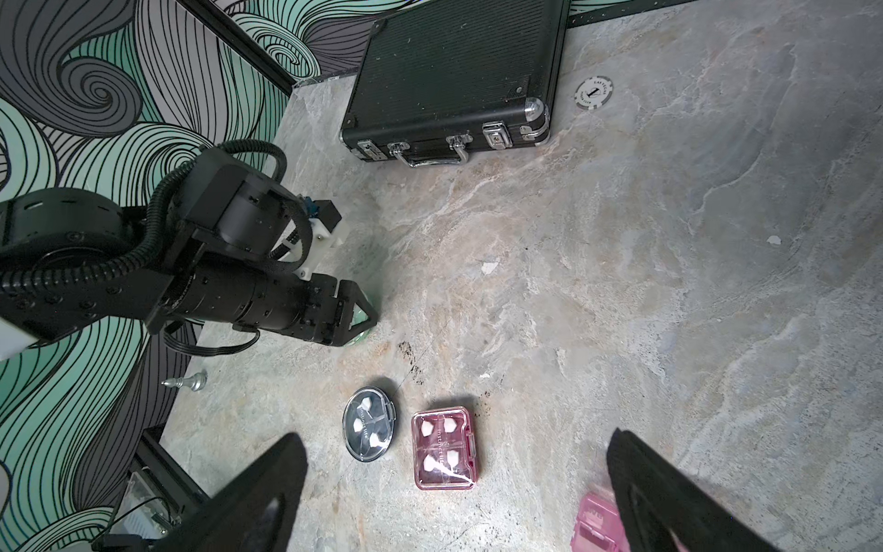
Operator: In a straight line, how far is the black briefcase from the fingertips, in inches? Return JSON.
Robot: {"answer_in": 15.8}
